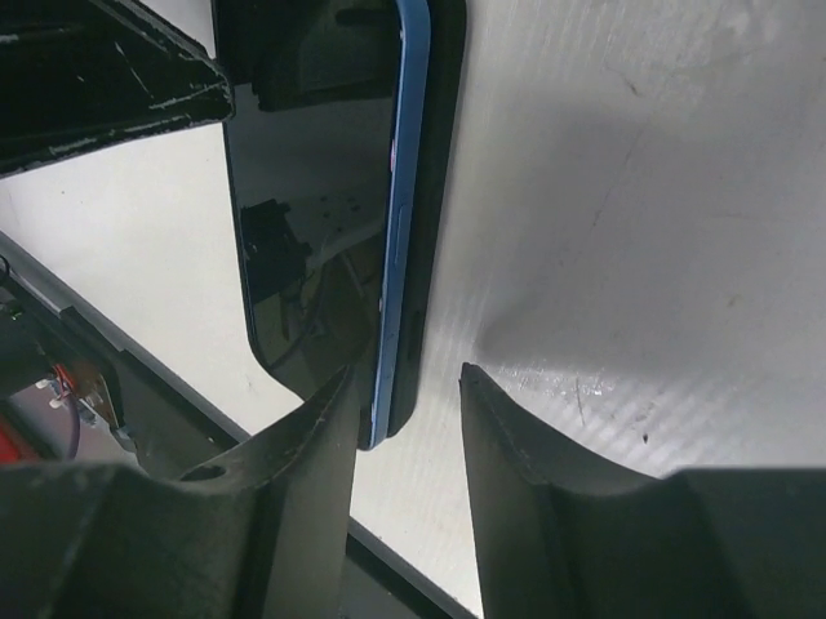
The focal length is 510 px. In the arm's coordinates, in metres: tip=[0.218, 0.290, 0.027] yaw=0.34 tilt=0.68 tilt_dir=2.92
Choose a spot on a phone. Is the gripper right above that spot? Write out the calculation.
Phone: at (328, 74)
Spot straight below the gripper: (441, 347)
Offset right in the image ≈ -0.027 m
Offset up in the image ≈ 0.079 m
Image right, in the arm's axes = (cos(yaw), sin(yaw)) = (cos(0.34), sin(0.34)) = (0.943, 0.333)
Image up, in the arm's axes = (-sin(yaw), cos(yaw)) = (-0.333, 0.943)
Move = offset right × image right + offset up × image up = -0.027 × (0.943, 0.333) + 0.079 × (-0.333, 0.943) = (-0.052, 0.066) m
Target = tip + move = (0.218, 0.290) + (-0.052, 0.066) = (0.166, 0.356) m
Length of the move = √((-0.052)² + 0.066²) = 0.084 m
Lined up (within 0.02 m)? 0.084 ≥ 0.02, so no
